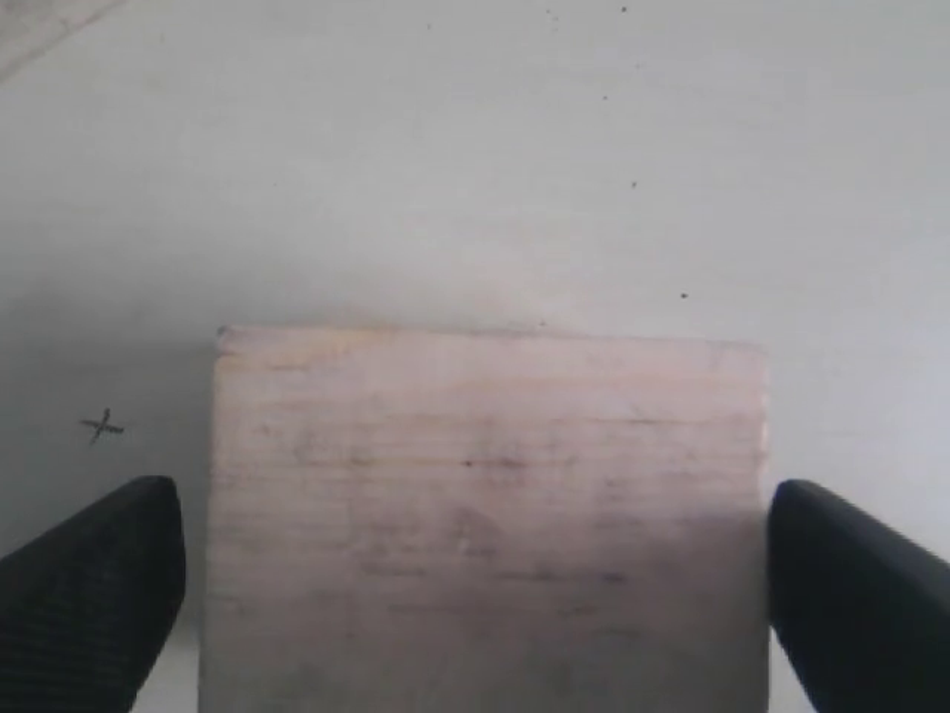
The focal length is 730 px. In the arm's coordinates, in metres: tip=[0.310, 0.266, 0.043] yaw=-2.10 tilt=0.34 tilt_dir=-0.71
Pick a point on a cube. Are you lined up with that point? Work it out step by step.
Cube: at (490, 507)
Spot straight below the gripper: (482, 533)
Error right in the picture ≈ -0.001 m
Error up in the picture ≈ 0.008 m
Picture right, in the arm's axes = (cos(yaw), sin(yaw)) = (cos(-2.10), sin(-2.10)) = (-0.505, -0.863)
Picture up, in the arm's axes = (-sin(yaw), cos(yaw)) = (0.863, -0.505)
Move = error right · picture right + error up · picture up = -0.001 · (-0.505, -0.863) + 0.008 · (0.863, -0.505) = (0.007, -0.003) m
Target = tip + move = (0.310, 0.266) + (0.007, -0.003) = (0.317, 0.263) m
Length of the move = √(0.007² + (-0.003)²) = 0.008 m
Lined up (within 0.02 m)? 0.008 < 0.02, so yes
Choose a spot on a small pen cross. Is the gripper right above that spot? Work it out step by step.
Small pen cross: at (103, 428)
Spot straight below the gripper: (482, 533)
Error right in the picture ≈ -0.086 m
Error up in the picture ≈ 0.006 m
Picture right, in the arm's axes = (cos(yaw), sin(yaw)) = (cos(-2.10), sin(-2.10)) = (-0.505, -0.863)
Picture up, in the arm's axes = (-sin(yaw), cos(yaw)) = (0.863, -0.505)
Move = error right · picture right + error up · picture up = -0.086 · (-0.505, -0.863) + 0.006 · (0.863, -0.505) = (0.049, 0.071) m
Target = tip + move = (0.310, 0.266) + (0.049, 0.071) = (0.359, 0.337) m
Length of the move = √(0.049² + 0.071²) = 0.086 m
Lined up (within 0.02 m)? 0.086 ≥ 0.02, so no
